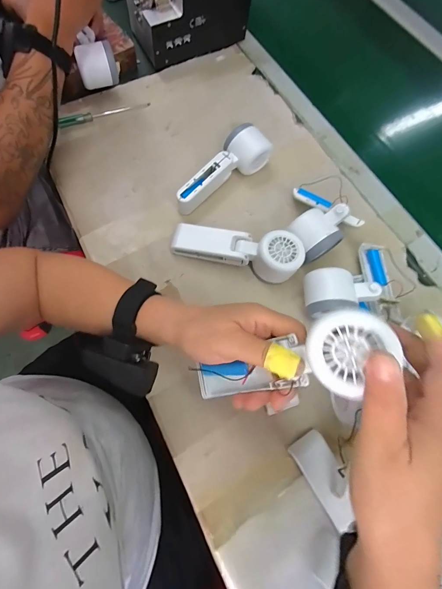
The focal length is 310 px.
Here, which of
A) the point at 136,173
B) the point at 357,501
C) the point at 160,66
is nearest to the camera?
the point at 357,501

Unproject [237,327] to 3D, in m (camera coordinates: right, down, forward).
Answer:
(0.012, 0.024, 0.260)

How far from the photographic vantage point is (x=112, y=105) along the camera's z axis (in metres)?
0.466

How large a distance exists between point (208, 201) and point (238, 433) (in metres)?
0.306

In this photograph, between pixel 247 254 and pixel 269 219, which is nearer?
pixel 247 254

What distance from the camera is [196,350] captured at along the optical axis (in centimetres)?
26.5

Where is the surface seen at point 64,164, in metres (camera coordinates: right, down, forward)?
(-0.240, -0.200, 0.437)

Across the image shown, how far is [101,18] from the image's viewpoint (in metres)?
0.441

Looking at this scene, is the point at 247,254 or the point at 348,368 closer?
the point at 348,368

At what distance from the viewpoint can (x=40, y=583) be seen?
209mm

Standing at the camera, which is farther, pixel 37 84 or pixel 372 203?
pixel 372 203

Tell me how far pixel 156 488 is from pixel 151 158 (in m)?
0.480

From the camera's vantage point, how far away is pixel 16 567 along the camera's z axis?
202 mm

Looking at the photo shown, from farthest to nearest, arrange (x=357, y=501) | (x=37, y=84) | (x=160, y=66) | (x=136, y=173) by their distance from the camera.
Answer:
(x=160, y=66)
(x=136, y=173)
(x=37, y=84)
(x=357, y=501)

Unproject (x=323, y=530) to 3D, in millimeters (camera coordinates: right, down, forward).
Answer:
(98, 230, 359)

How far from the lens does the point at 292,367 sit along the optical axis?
243 mm

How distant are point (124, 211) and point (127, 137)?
13.7 cm

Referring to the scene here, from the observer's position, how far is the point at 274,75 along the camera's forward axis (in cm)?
51.1

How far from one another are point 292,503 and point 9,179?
488 millimetres

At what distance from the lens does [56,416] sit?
27.3cm

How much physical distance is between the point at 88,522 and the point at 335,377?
217 mm

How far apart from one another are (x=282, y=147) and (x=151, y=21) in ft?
0.917

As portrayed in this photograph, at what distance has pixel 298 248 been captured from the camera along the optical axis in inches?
15.59
